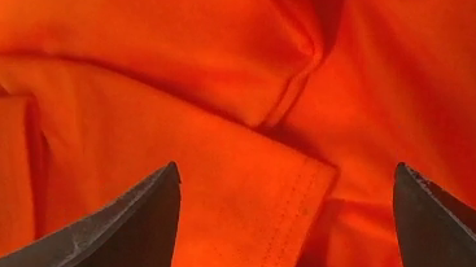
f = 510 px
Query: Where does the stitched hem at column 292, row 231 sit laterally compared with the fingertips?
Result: 2 millimeters right
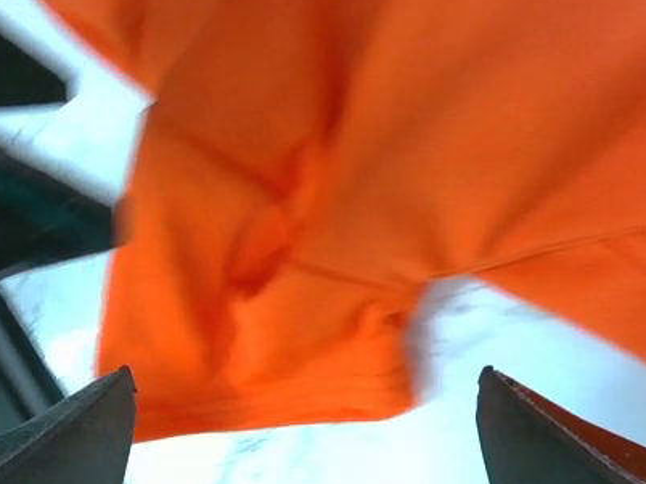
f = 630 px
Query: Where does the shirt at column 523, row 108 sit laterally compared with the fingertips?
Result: 66 millimeters right
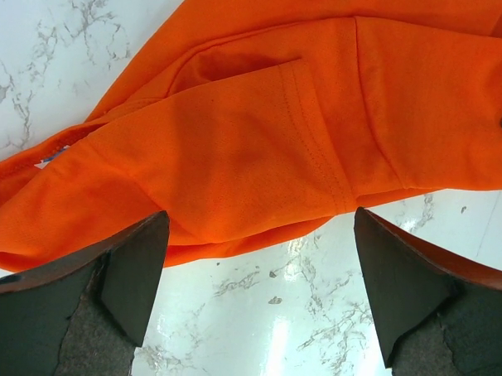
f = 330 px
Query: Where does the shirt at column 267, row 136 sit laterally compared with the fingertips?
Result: 4 millimeters right
